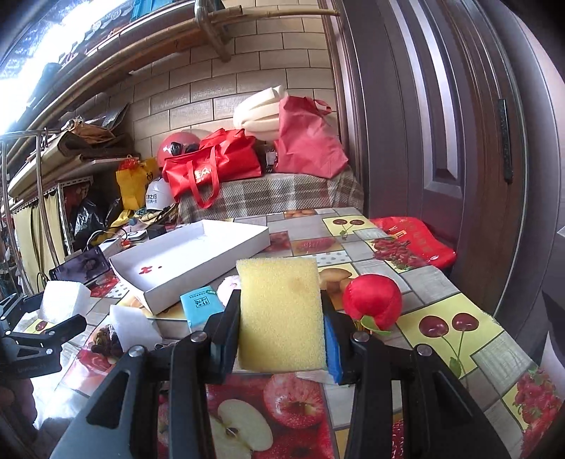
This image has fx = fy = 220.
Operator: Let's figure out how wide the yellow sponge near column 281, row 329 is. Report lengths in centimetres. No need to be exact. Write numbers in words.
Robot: four centimetres
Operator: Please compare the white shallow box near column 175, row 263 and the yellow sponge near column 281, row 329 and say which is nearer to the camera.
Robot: the yellow sponge
